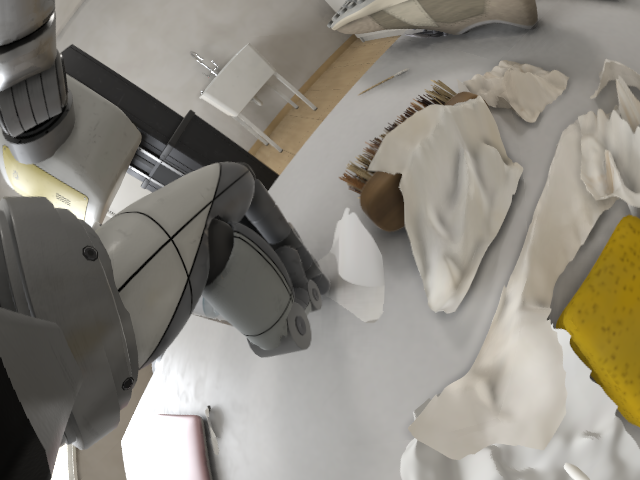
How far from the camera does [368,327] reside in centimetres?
15.7

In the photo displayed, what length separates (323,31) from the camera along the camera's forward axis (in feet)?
7.52

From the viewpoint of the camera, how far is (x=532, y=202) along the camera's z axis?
0.12 metres

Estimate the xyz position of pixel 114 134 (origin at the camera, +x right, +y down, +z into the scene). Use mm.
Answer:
(-356, -183, 333)

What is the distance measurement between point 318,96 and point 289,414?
262.5 cm

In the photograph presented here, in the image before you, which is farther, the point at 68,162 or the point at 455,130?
the point at 68,162

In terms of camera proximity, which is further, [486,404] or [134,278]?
[486,404]

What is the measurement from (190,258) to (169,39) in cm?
280.8

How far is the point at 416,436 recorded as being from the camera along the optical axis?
8.6 centimetres

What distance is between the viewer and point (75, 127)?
0.27m

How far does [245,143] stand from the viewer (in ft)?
8.43

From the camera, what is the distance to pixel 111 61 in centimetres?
147.0

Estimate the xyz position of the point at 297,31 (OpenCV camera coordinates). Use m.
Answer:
(-0.239, -2.216, 2.181)

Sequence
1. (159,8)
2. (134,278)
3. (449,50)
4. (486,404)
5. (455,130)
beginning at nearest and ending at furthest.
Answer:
(134,278) < (486,404) < (455,130) < (449,50) < (159,8)

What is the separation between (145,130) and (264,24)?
252.0cm

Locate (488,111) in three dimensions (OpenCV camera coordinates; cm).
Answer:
(10.0, -7.6, 12.1)

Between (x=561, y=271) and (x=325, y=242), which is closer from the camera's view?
(x=561, y=271)

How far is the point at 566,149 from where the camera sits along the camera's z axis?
0.309 feet

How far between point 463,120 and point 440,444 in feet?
0.53

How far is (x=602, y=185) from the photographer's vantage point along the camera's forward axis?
0.08m

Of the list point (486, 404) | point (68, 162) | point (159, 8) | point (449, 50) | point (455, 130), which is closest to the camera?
point (486, 404)

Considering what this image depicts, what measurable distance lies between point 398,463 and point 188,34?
2910 mm

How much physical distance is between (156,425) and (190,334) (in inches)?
7.52
